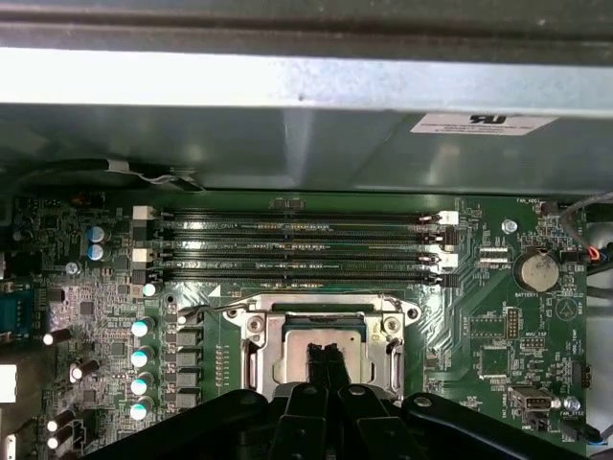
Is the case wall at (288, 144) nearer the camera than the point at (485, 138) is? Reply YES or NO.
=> NO
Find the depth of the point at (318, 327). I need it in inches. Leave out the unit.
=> 7.6
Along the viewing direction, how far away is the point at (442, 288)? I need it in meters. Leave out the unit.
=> 0.203
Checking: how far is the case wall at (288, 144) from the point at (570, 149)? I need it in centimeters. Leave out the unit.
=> 8.6
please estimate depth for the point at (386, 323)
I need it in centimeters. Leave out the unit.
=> 19.4
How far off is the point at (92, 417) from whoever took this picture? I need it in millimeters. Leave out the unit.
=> 194
